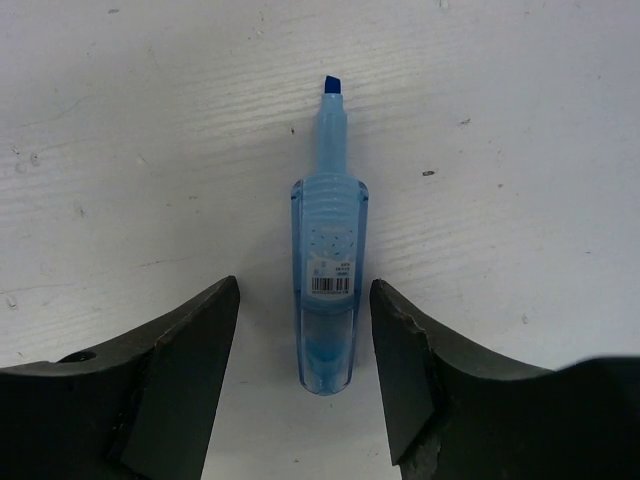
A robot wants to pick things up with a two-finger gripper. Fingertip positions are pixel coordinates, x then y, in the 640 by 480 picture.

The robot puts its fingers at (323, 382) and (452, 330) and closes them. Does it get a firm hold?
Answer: No

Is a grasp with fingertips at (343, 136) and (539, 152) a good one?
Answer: No

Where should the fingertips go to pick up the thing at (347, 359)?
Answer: [[263, 246], [391, 247]]

